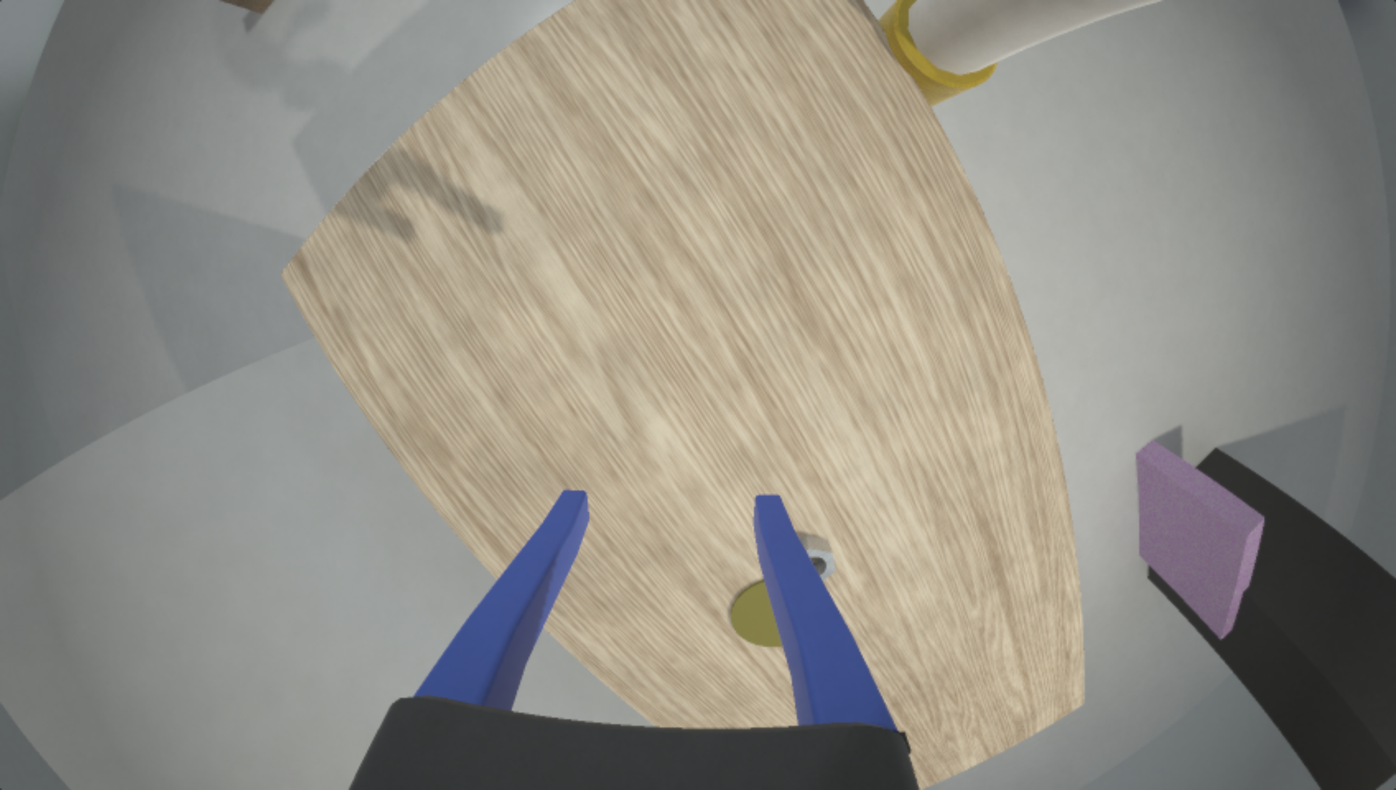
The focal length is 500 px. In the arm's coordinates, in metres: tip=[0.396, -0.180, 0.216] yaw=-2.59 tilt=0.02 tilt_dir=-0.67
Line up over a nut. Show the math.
Nut: at (820, 550)
Spot straight below the gripper: (689, 356)
Gap right in the picture ≈ 0.114 m
Gap up in the picture ≈ -0.160 m
Picture right, in the arm's axes = (cos(yaw), sin(yaw)) = (cos(-2.59), sin(-2.59)) = (-0.852, -0.524)
Picture up, in the arm's axes = (-sin(yaw), cos(yaw)) = (0.524, -0.852)
Move = gap right × picture right + gap up × picture up = 0.114 × (-0.852, -0.524) + (-0.160) × (0.524, -0.852) = (-0.181, 0.077) m
Goal = tip + move = (0.396, -0.180) + (-0.181, 0.077) = (0.215, -0.103) m
Length of the move = √((-0.181)² + 0.077²) = 0.197 m
Lined up to begin with (within 0.02 m)? 0.197 ≥ 0.02, so no
